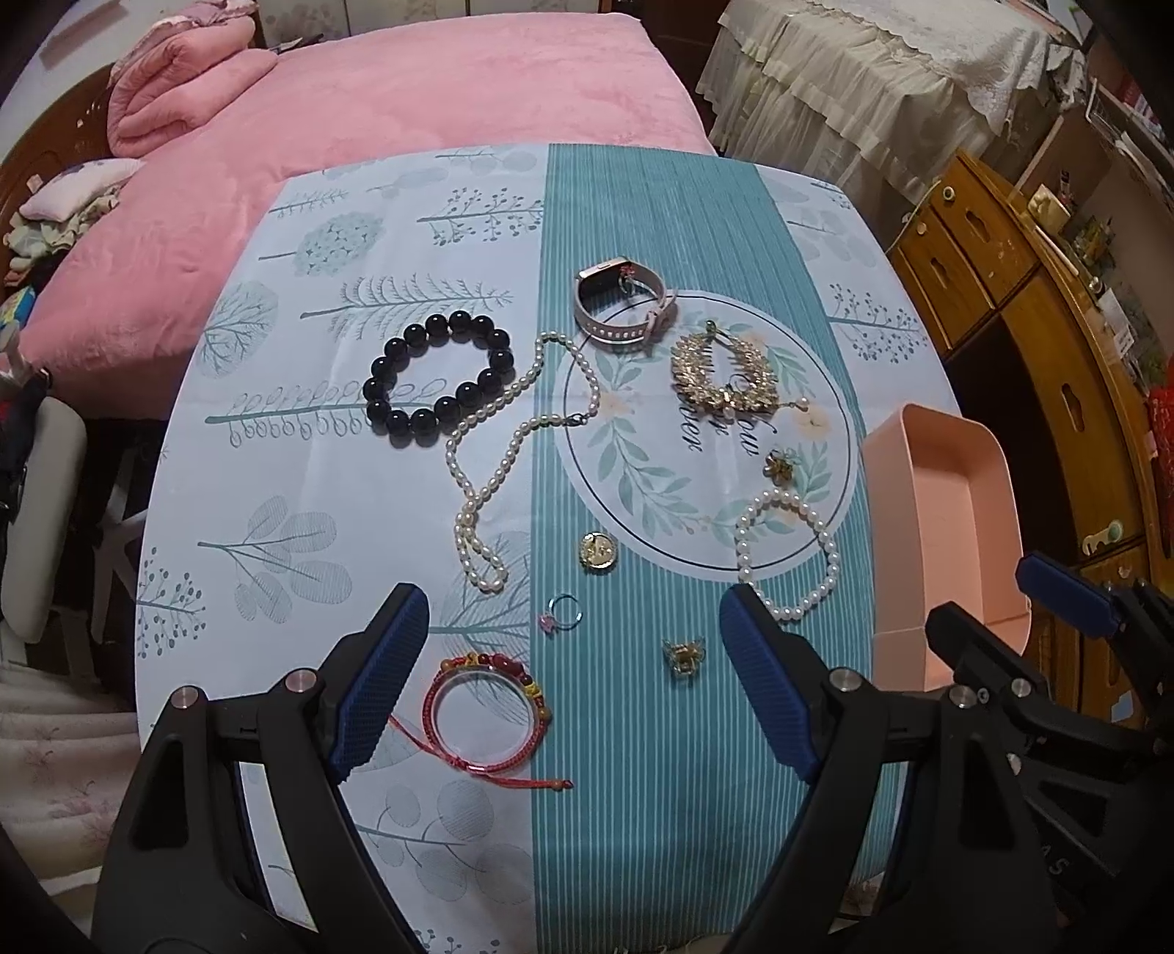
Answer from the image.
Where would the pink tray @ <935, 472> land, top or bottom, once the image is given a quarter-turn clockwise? bottom
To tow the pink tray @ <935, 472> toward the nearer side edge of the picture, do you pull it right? yes
